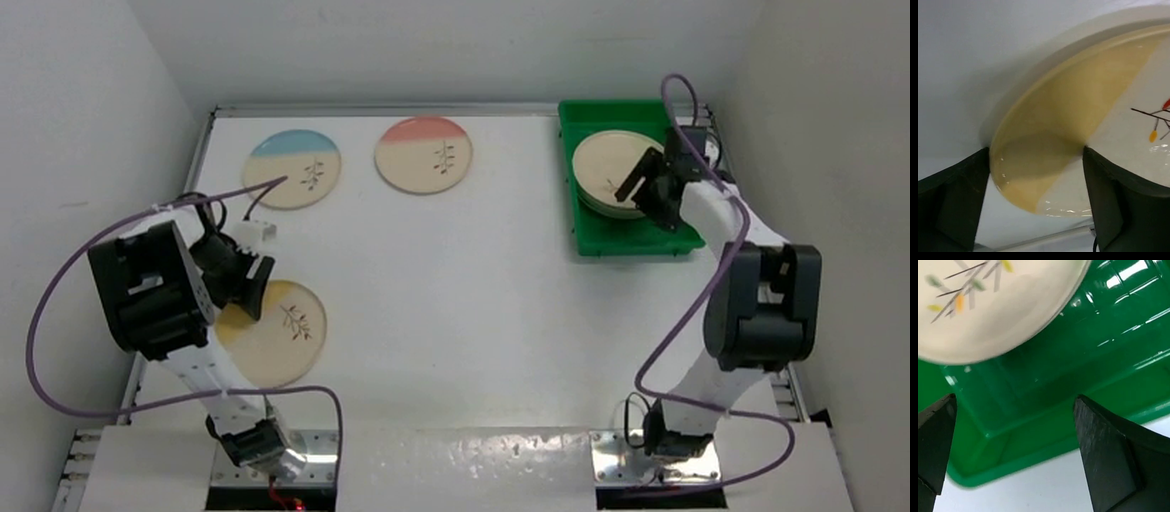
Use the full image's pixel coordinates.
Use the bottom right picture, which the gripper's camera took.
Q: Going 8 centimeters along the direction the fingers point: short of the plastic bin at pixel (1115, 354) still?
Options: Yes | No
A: No
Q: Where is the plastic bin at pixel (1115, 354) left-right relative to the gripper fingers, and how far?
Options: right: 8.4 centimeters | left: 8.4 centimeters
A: right: 8.4 centimeters
